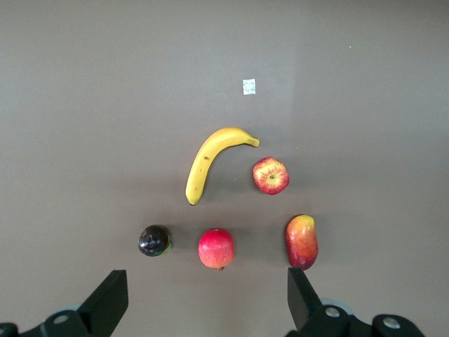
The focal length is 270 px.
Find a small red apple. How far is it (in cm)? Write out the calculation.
Pixel: (270, 175)
Edges: (262, 158), (278, 192)
Size in pixels = sqrt((278 - 262)^2 + (192 - 158)^2) = 38 px
Actual size: about 7.2 cm
Depth = focal length * actual size / size in pixels = 270 * 7.2 / 38 = 51.2 cm
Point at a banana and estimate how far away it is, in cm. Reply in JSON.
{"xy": [228, 137], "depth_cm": 53.0}
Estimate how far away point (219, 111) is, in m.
0.555
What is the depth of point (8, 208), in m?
0.582
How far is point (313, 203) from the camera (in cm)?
59.3
